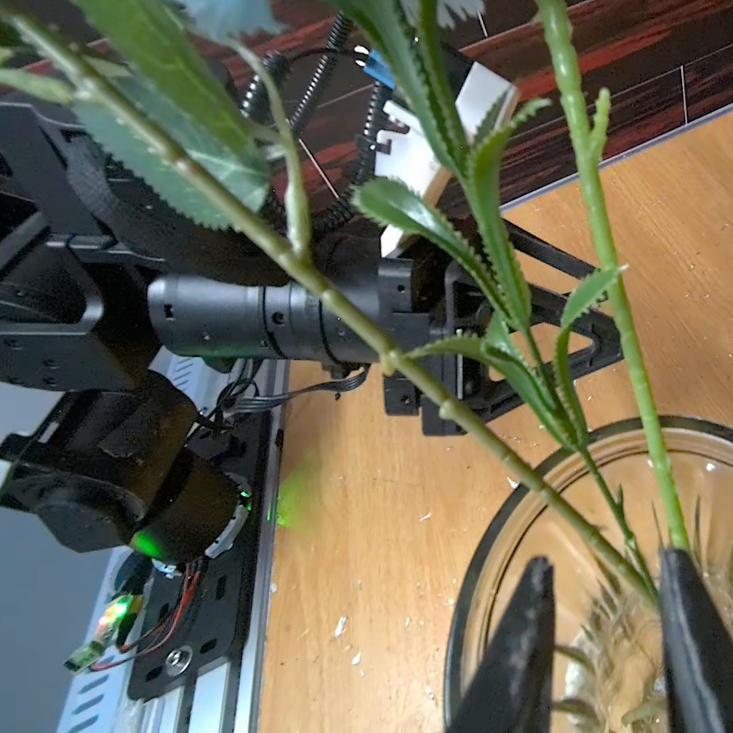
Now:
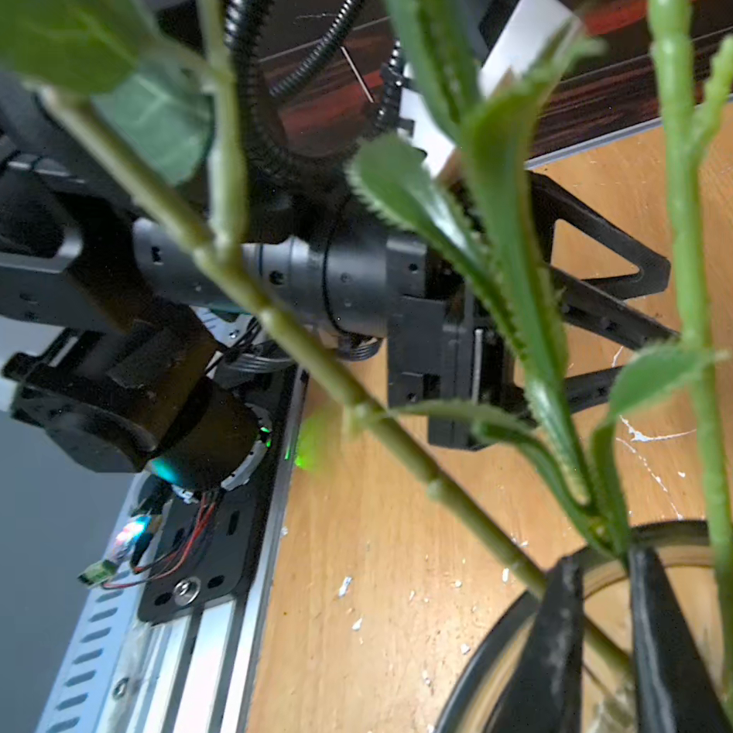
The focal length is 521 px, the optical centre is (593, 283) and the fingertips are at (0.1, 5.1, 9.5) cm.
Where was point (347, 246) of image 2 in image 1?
[339, 284]
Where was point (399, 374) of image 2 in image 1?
[393, 381]
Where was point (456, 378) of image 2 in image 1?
[442, 377]
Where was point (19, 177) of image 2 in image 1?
[52, 254]
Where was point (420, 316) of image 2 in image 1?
[409, 327]
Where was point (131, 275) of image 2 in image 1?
[146, 333]
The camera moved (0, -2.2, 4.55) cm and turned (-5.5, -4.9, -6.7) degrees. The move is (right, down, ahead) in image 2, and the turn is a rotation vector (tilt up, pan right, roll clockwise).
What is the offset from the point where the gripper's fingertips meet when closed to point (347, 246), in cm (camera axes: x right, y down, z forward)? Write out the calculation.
Same point in image 1: (339, 284)
Lens distortion: small
Corrected for the turn = (339, 284) rotated by (5.5, 4.9, 6.7) degrees = (395, 209)
Parallax in x = 395 - 347 = 48 px
Pixels from centre = 395 - 593 = -198 px
Depth = (focal length × move right - pixels from centre × move ahead) / parallax = (521 × 0 - (-198) × 4.55) / 48 = (0 - (-900.9)) / 48 = 900.9 / 48 = 18.8 cm
Right of the camera = (x - centre x) × depth / focal length = (347 - 593) × 18.8 / 521 = -8.9 cm
Down from the camera = (y - centre y) × depth / focal length = (246 - 283) × 18.8 / 521 = -1.3 cm
Offset = (right, down, depth) - fingertips = (-8.9, -1.3, 18.8) - (0.1, 5.1, 9.5) = (-9.0, -6.4, 9.3) cm
Between the fingers? no
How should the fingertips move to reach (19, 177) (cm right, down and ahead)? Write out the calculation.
Same point in image 1: (52, 254)
Lens distortion: small
Corrected for the turn = (52, 254) rotated by (5.5, 4.9, 6.7) degrees = (139, 151)
Parallax in x = 139 - 19 = 120 px
Pixels from centre = 139 - 593 = -454 px
Depth = (focal length × move right - pixels from centre × move ahead) / parallax = (521 × 0 - (-454) × 4.55) / 120 = (0 - (-2065.7)) / 120 = 2065.7 / 120 = 17.2 cm
Right of the camera ≈ -19.0 cm
Down from the camera ≈ -3.3 cm
Offset = (right, down, depth) - fingertips = (-19.0, -3.3, 17.2) - (0.1, 5.1, 9.5) = (-19.1, -8.4, 7.7) cm
Between the fingers? no
